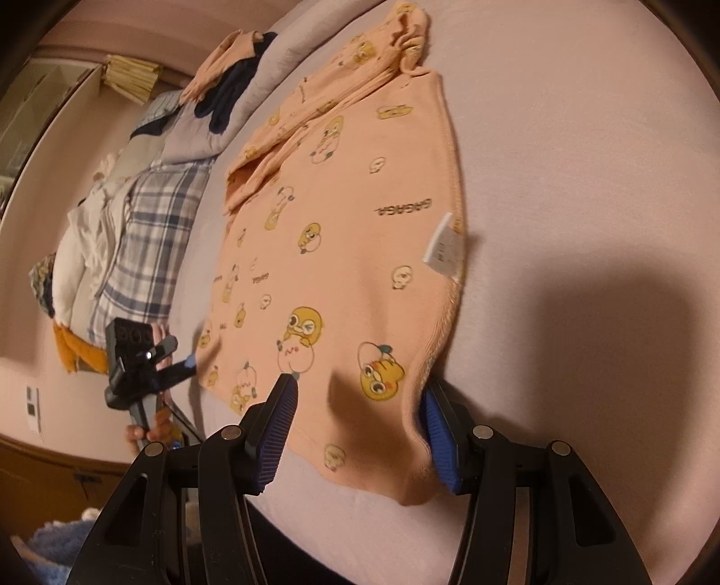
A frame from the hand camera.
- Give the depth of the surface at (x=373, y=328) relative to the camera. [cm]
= 11
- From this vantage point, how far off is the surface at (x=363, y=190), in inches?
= 5
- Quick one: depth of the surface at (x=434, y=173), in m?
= 0.10
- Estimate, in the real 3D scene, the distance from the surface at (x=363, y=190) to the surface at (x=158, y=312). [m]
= 0.62
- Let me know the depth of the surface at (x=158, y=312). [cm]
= 53
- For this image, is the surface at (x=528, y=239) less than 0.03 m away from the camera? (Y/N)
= N
